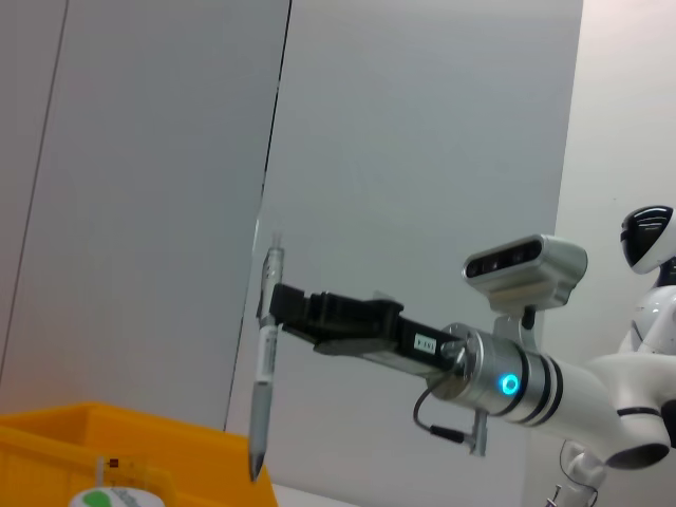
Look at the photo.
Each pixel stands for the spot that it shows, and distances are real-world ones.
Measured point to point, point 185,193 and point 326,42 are 32 cm apart.
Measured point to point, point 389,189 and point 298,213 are 13 cm apart.
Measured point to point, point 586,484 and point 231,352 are 138 cm apart.
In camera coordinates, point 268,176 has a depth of 92 cm.
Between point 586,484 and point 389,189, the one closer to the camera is point 389,189.
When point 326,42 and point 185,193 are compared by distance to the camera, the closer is point 185,193.
